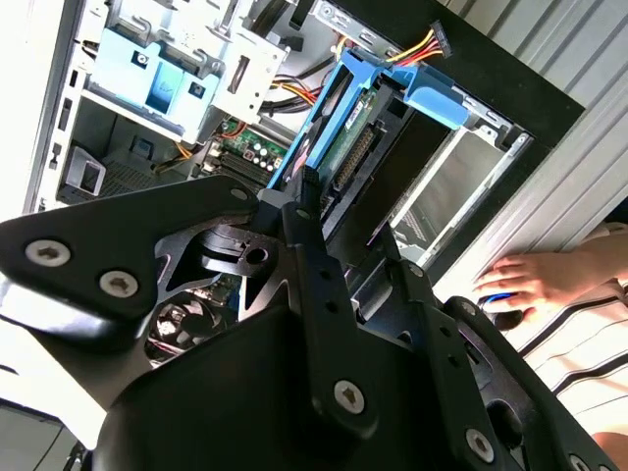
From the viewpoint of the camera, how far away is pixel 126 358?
0.223 feet

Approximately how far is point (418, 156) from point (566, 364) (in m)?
0.729

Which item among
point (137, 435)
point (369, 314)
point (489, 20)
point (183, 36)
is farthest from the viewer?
point (489, 20)

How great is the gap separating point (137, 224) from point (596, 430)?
2.631ft

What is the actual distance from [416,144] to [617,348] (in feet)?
2.272

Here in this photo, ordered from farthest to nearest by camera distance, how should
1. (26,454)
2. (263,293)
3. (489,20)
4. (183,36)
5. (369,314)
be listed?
1. (26,454)
2. (489,20)
3. (183,36)
4. (369,314)
5. (263,293)

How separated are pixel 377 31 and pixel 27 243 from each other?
0.849 ft

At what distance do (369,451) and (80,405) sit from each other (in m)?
0.048

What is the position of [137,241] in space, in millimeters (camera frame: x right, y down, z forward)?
(-36, 2, 79)

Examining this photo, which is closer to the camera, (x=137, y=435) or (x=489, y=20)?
(x=137, y=435)

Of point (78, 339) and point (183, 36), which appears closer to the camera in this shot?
point (78, 339)

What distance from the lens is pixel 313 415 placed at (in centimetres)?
6.1

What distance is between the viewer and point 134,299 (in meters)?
0.068

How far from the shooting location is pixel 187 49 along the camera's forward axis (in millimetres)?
274

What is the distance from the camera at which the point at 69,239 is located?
2.81 inches

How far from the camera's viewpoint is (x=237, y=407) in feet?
0.204

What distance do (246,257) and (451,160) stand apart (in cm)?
37.9

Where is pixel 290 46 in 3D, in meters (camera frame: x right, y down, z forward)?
(-0.024, -0.202, 0.417)

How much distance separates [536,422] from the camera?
88mm

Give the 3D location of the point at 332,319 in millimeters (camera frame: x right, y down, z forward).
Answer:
(4, 18, 81)

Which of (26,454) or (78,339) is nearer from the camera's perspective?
(78,339)

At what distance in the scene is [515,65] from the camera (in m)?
0.274

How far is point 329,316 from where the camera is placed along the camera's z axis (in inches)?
3.19
